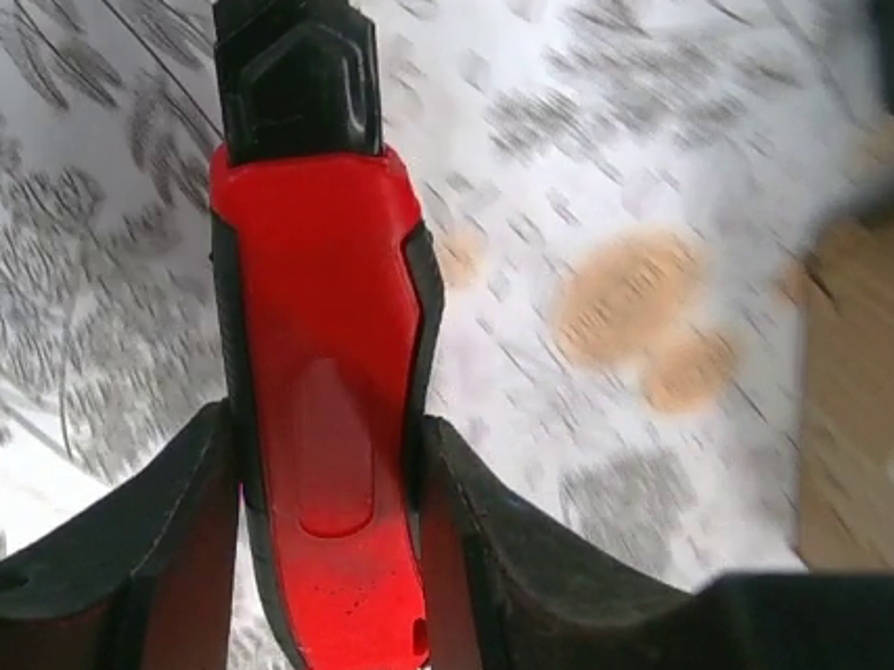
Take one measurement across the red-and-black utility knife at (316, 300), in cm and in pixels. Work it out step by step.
Physical span ~ 3.2 cm
Edge pixels: (218, 313), (440, 286)
Apparent span = sqrt((440 - 218)**2 + (313 - 286)**2) = 224 px
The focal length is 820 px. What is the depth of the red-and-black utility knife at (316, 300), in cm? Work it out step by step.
Depth = focal length * physical span / apparent span = 820 * 3.2 / 224 = 11.7 cm
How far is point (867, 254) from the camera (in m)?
0.192
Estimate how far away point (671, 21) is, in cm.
15.7
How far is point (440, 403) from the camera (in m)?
0.205
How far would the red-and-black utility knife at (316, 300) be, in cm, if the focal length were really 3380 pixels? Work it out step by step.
Depth = focal length * physical span / apparent span = 3380 * 3.2 / 224 = 48.3 cm
